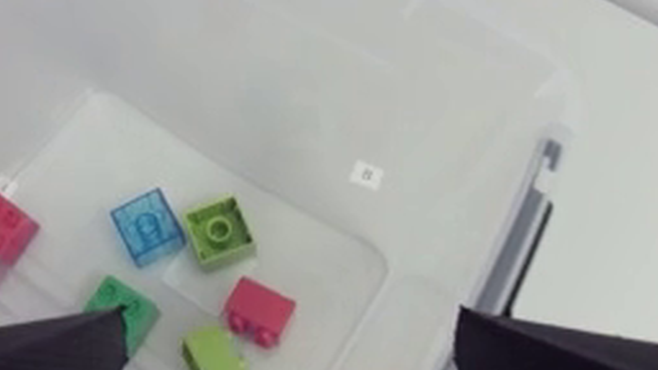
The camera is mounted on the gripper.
Can you tell how far the container seen at (145, 26) is from the camera?
Options: 5.9 inches | 44.2 inches | 11.6 inches | 22.6 inches
11.6 inches
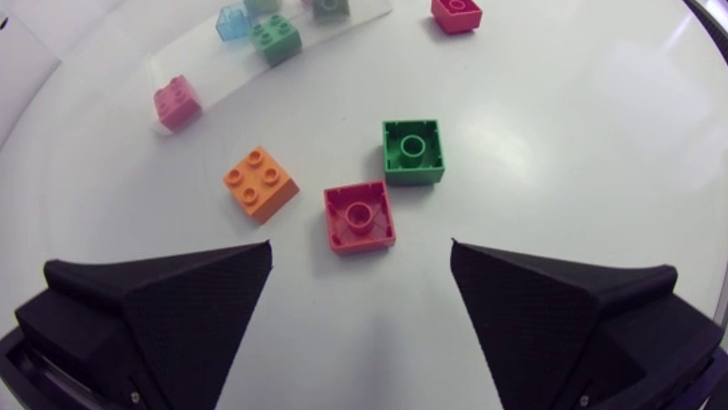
Can you tell how far the orange brick seen at (262, 184) is from the camera?
Options: 6.3 inches | 3.2 inches | 1.7 inches
6.3 inches
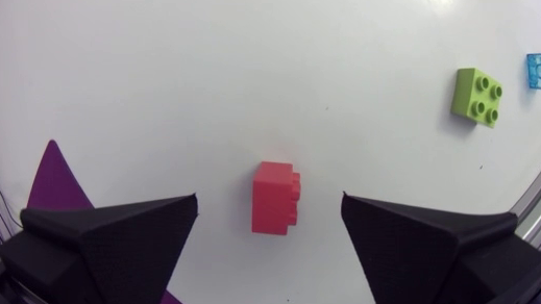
Can you tell how far the lone red brick seen at (277, 196) is from the camera?
Options: 2.8 inches | 4.6 inches | 1.7 inches | 7.4 inches
4.6 inches
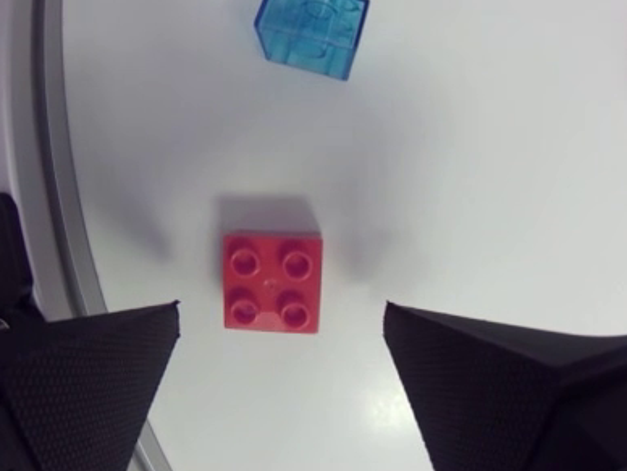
Can you tell how far the blue brick seen at (312, 26) is from the camera?
Options: 3.8 inches | 16.6 inches | 1.8 inches | 7.9 inches
3.8 inches
